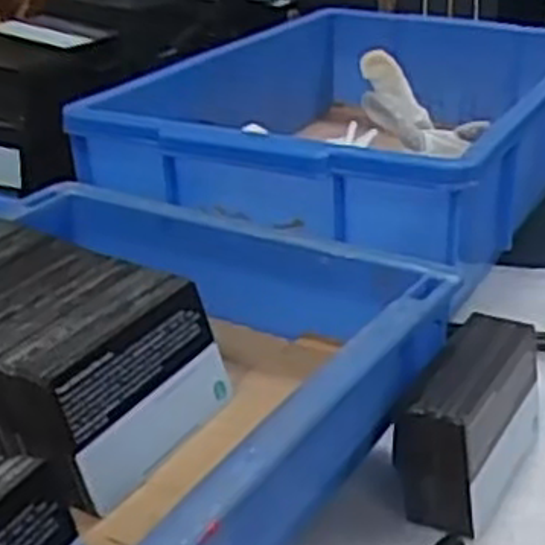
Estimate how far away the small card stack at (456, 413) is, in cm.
42.5
